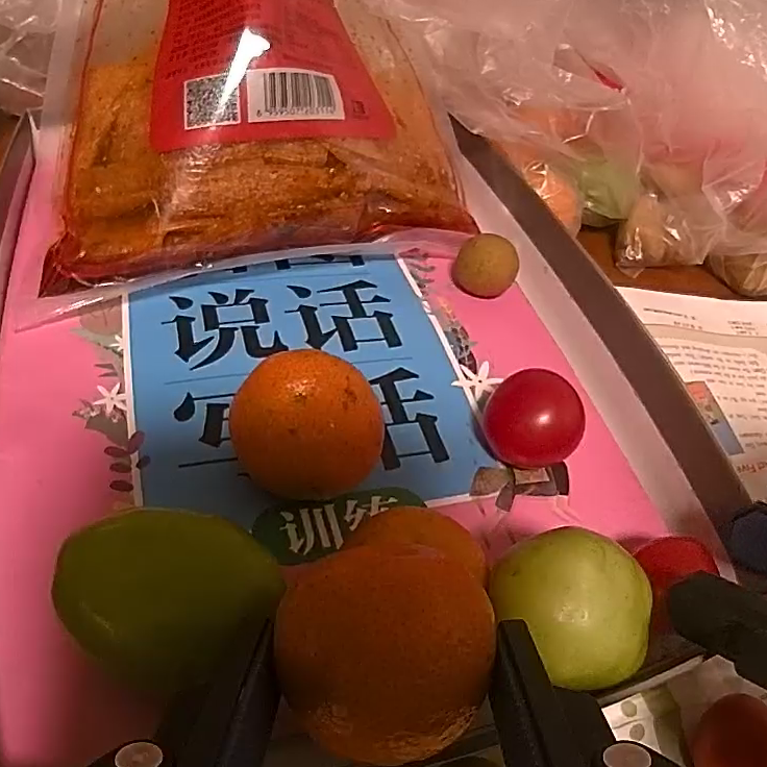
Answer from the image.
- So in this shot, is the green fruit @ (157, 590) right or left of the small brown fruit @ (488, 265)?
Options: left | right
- left
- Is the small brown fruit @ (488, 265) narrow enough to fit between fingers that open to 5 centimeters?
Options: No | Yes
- Yes
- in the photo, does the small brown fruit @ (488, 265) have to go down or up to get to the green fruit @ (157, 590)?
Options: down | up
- down
